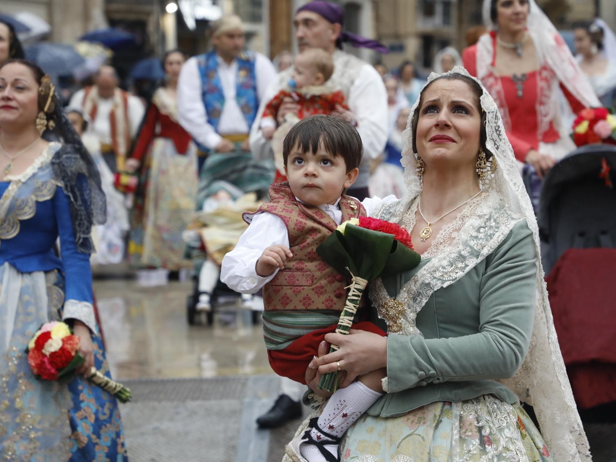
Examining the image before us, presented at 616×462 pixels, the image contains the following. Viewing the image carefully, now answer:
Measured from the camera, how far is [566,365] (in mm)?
3292

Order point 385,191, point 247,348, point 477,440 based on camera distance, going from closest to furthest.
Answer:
point 477,440, point 247,348, point 385,191

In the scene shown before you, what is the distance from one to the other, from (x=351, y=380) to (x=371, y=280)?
0.31 metres

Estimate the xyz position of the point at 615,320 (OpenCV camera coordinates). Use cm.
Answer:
(125, 36, 329)

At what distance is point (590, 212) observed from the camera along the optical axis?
3.82 meters

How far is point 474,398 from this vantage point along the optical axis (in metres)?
2.26

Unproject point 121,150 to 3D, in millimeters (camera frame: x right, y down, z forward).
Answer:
(-2156, -934, 9466)

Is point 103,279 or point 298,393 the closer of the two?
point 298,393

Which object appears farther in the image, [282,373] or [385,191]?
[385,191]

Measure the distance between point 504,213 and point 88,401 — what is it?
184 centimetres

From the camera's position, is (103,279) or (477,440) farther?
(103,279)

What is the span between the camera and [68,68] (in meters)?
11.7

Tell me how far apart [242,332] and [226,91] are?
190 centimetres

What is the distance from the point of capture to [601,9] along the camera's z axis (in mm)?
35359

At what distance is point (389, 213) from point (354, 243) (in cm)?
46

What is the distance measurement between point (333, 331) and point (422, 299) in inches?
10.4

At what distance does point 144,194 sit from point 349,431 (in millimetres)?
7166

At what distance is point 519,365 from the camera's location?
2.18 metres

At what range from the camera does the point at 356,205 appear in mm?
2615

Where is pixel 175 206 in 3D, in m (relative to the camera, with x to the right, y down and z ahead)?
(-1.45, -0.27, 8.94)

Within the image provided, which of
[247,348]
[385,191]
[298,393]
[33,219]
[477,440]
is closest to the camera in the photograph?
[477,440]

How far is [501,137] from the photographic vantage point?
7.84 feet

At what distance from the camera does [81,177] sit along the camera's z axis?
3453 mm
